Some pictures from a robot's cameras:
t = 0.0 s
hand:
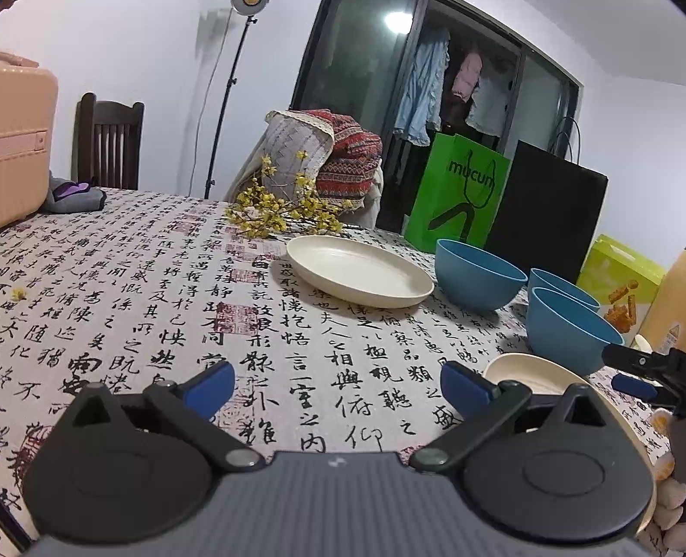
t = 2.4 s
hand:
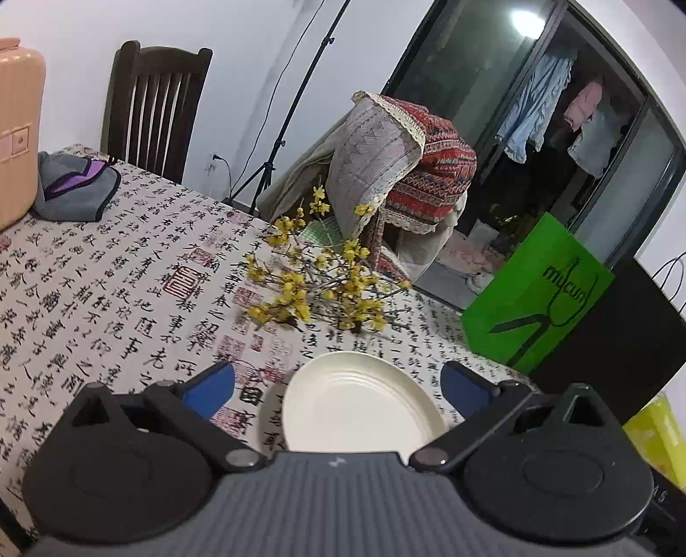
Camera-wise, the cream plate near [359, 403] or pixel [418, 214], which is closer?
The cream plate near [359, 403].
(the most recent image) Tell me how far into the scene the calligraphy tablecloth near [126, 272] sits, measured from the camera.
34.0 cm.
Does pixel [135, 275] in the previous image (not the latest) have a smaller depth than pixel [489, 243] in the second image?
Yes.
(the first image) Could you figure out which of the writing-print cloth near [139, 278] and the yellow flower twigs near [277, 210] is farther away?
The yellow flower twigs.
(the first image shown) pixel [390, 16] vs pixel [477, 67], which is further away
Pixel [477, 67].
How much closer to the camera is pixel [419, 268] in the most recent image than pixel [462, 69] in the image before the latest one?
112.4 cm.
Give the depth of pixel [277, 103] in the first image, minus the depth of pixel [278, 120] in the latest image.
22.9 cm.
